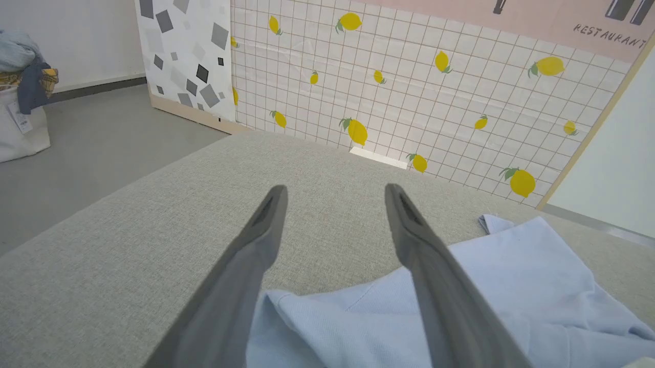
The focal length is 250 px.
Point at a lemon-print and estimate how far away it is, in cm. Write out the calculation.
Pixel: (522, 183)
Edge pixels: (506, 167), (531, 192)
Size in the image = √((531 - 506)² + (192 - 167)²) = 35 px
Real size ≈ 12.4 cm
Distance from the camera = focal length × real size / size in the image = 250 × 12.4 / 35 = 88.6 cm
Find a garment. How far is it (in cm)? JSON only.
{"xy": [528, 263], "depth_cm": 26.7}
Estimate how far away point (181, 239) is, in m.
0.239
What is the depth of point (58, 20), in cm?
111.8
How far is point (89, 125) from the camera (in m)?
1.121
